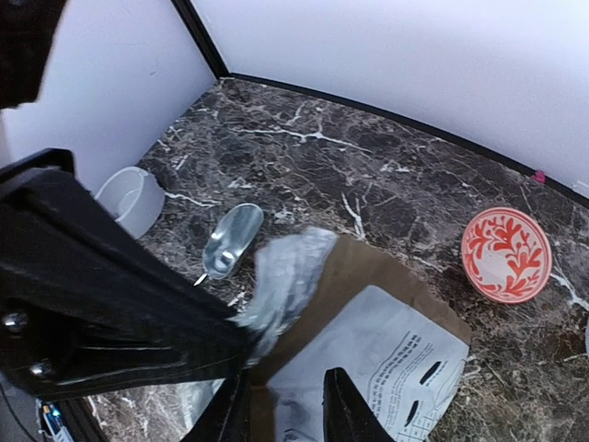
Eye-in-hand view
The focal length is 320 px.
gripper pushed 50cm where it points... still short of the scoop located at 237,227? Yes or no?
no

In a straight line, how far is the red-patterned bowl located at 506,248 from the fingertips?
35.8cm

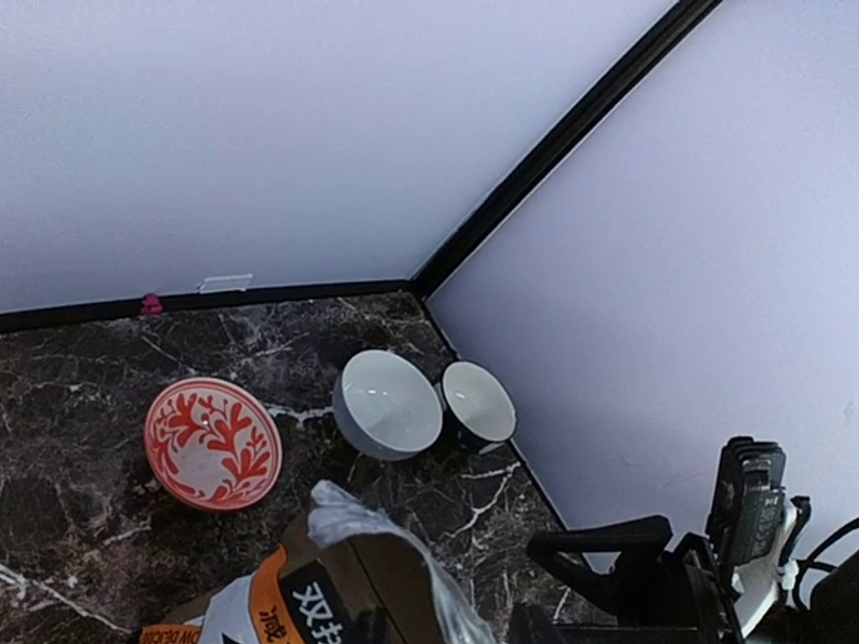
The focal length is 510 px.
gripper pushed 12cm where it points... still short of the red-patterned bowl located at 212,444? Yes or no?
yes

